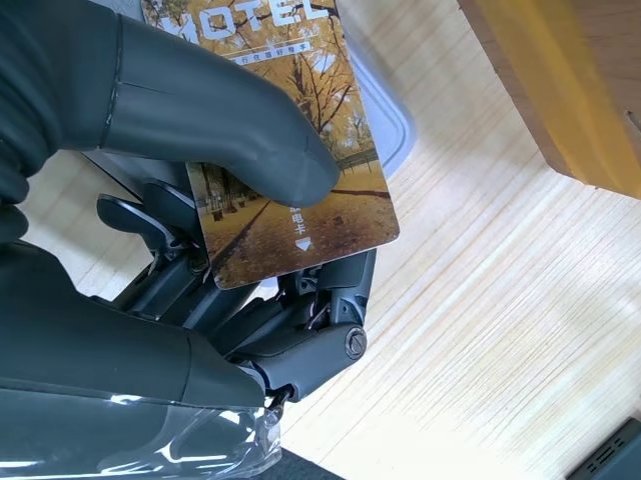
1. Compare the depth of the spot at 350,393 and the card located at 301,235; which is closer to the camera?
The card located at 301,235, it seems.
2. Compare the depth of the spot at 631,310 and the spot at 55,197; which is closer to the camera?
The spot at 55,197, it seems.
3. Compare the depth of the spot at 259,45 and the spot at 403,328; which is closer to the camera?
The spot at 259,45, it seems.
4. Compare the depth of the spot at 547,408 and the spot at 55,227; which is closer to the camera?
The spot at 55,227, it seems.
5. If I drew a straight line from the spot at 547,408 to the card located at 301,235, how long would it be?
It comes to 25.8 centimetres.
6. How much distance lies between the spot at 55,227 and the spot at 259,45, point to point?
Best guess: 12.0 centimetres.
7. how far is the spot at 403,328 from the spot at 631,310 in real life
approx 16.8 centimetres
